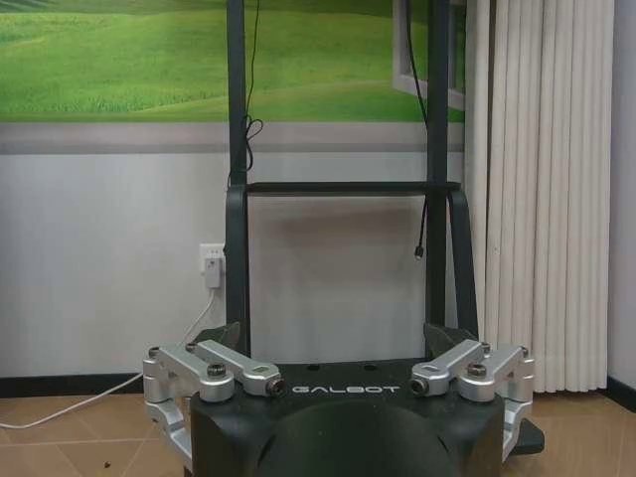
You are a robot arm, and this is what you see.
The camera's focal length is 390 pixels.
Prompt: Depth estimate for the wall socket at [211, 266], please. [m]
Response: Depth: 1.087 m.

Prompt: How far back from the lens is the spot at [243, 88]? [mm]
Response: 950 mm.

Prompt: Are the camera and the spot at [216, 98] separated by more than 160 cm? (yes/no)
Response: no

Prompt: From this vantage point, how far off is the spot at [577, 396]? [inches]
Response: Looks like 43.1 in.

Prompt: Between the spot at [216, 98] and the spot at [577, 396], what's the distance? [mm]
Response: Estimated: 1322 mm.

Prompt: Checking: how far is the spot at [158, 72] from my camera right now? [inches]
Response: It's roughly 41.9 in from the lens.

